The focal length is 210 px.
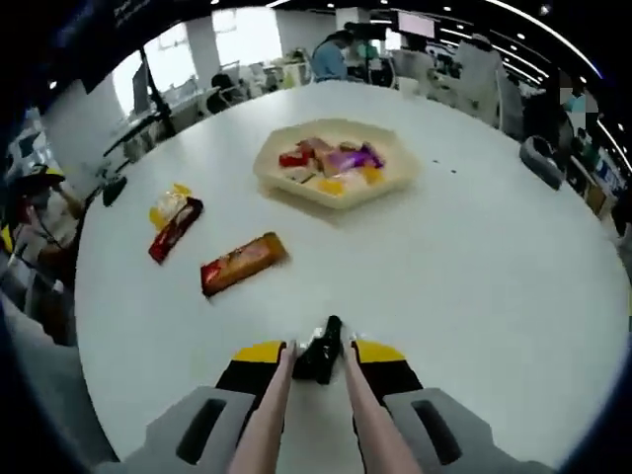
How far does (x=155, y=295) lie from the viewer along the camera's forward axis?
0.165 meters

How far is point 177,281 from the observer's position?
0.176m

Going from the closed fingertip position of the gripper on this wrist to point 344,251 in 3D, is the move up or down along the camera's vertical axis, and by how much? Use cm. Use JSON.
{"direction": "up", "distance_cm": 4.8}

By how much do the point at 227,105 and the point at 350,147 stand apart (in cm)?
221.0

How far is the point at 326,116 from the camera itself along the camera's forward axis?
16.58 inches

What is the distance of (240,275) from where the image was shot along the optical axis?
0.170 metres

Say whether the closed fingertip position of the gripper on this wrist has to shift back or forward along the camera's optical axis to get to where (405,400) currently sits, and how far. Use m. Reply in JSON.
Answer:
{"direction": "back", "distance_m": 0.078}

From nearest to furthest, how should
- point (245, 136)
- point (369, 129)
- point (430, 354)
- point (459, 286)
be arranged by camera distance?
point (430, 354) → point (459, 286) → point (369, 129) → point (245, 136)

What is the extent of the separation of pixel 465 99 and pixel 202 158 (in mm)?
2200

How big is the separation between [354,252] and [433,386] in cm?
13.6

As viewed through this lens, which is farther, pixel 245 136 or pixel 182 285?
pixel 245 136

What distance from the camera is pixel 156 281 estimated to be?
0.176 m

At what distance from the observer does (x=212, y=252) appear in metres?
0.196

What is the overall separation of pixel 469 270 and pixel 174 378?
29.1cm

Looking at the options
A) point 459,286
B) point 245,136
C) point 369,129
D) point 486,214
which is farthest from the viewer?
point 245,136

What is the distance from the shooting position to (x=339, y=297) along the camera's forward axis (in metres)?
0.162

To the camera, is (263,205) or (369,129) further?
(369,129)

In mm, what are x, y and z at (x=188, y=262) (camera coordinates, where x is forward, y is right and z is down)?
(190, -140, 20)

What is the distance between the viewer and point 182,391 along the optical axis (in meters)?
0.111

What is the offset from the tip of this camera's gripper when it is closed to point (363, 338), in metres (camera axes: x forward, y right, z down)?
(0.013, 0.021, 0.015)

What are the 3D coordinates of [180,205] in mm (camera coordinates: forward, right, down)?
(239, -192, -52)

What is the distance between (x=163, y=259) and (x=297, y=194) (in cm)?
17.6

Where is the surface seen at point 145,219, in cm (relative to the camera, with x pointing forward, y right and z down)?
(24.2, -27.3, -3.8)

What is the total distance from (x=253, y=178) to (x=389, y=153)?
0.199 m

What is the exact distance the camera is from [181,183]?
0.291 meters

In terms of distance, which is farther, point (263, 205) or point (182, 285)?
point (263, 205)

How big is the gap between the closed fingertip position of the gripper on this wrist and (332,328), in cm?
1.1
